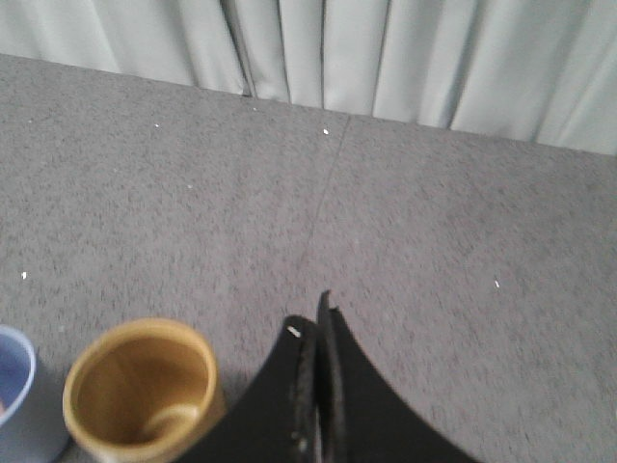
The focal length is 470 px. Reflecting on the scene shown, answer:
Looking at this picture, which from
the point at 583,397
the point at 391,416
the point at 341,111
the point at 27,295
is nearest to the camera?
the point at 391,416

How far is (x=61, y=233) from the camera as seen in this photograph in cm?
50.3

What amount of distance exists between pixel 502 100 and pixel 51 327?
56.7 cm

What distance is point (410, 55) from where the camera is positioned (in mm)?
590

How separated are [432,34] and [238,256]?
35.2 centimetres

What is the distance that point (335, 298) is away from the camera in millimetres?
460

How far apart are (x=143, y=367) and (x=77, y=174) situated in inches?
13.53

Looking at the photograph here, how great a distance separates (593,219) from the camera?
0.54 meters

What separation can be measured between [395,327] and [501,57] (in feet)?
1.14

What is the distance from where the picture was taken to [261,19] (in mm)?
596

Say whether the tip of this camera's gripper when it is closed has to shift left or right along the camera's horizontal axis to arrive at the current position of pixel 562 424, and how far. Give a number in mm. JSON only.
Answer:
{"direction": "right", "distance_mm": 204}

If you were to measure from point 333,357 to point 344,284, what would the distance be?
385 millimetres

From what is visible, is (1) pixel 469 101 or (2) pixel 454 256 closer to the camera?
(2) pixel 454 256

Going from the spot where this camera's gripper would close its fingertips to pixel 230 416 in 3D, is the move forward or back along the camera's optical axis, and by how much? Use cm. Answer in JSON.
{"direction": "back", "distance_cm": 4.4}

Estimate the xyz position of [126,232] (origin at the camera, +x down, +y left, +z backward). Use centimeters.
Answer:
(1.3, 19.0, -50.7)

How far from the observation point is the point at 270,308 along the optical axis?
1.474ft

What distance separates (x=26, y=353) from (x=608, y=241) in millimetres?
555

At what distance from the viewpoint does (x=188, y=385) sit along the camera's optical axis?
324 millimetres

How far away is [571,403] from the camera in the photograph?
397mm

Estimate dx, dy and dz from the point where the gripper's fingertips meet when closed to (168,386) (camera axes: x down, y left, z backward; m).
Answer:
(0.081, 0.096, -0.208)

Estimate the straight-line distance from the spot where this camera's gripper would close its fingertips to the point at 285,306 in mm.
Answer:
340

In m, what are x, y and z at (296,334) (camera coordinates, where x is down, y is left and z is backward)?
(0.024, 0.002, -0.100)

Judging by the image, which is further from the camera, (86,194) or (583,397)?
(86,194)

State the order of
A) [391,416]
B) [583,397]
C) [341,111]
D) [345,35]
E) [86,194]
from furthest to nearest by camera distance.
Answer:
1. [341,111]
2. [345,35]
3. [86,194]
4. [583,397]
5. [391,416]

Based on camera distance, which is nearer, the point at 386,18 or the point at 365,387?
the point at 365,387

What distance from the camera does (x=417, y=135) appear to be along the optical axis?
63.9 cm

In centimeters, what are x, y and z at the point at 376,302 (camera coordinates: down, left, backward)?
(7.9, -6.9, -45.8)
